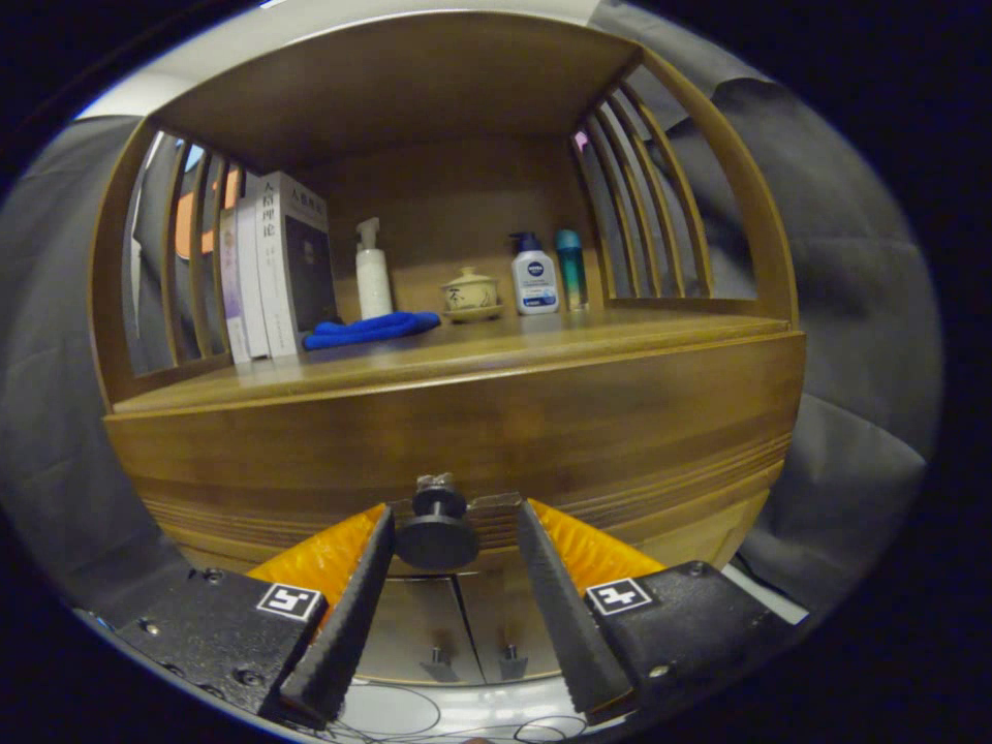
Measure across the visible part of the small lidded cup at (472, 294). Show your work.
Real size ≈ 8.0 cm
Endpoints: (443, 298), (497, 291)
Apparent size = √((497 - 443)² + (298 - 291)²) = 54 px
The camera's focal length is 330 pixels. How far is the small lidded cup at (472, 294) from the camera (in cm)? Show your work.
Distance = focal length × real size / apparent size = 330 × 8.0 / 54 = 48.9 cm
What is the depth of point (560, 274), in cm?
53.2
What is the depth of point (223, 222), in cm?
31.8
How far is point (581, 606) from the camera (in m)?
0.061
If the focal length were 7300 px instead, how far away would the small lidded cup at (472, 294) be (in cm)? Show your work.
Distance = focal length × real size / apparent size = 7300 × 8.0 / 54 = 1081.5 cm
